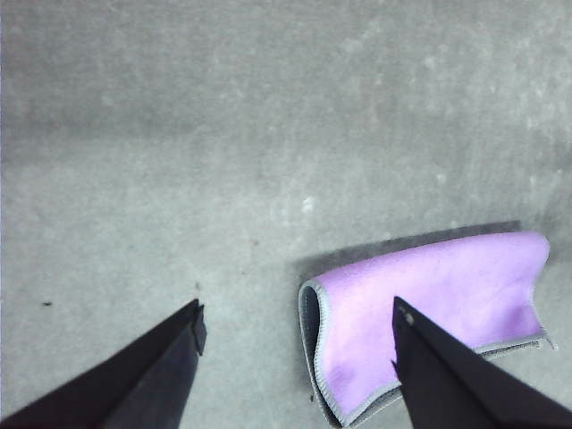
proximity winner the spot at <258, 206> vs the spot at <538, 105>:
The spot at <258, 206>
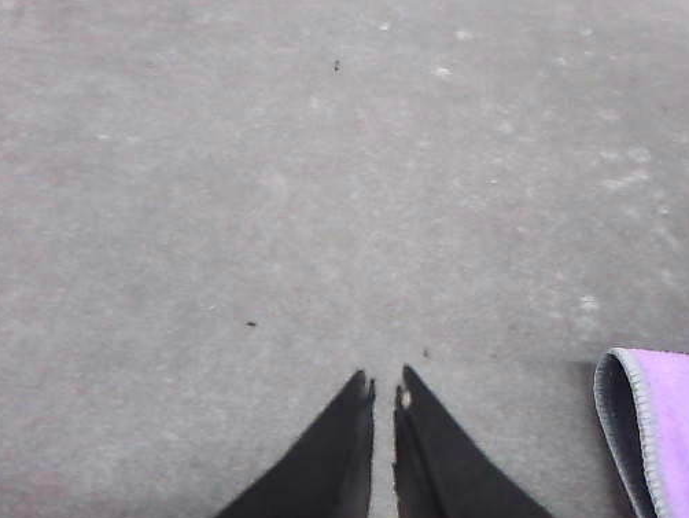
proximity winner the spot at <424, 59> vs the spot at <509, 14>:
The spot at <424, 59>
